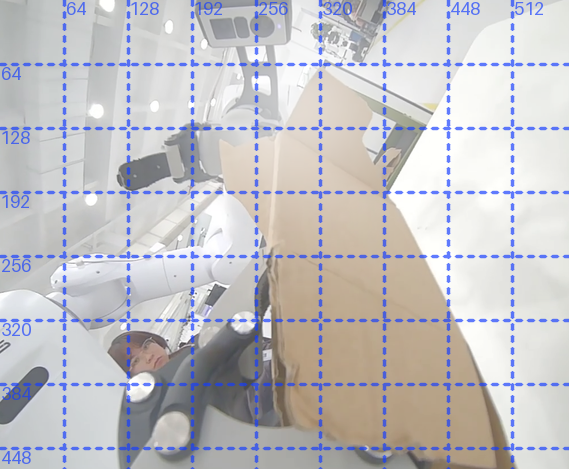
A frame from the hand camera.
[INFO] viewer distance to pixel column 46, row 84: 3.38 metres
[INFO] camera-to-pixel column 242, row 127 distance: 0.23 metres
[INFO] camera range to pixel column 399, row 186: 0.60 metres
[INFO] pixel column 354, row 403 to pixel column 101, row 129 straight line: 5.55 metres
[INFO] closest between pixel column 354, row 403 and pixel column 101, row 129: Pixel column 354, row 403
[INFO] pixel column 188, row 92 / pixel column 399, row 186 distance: 6.50 metres
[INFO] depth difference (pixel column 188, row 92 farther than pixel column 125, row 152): 0.94 metres
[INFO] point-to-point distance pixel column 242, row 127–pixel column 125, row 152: 5.73 metres
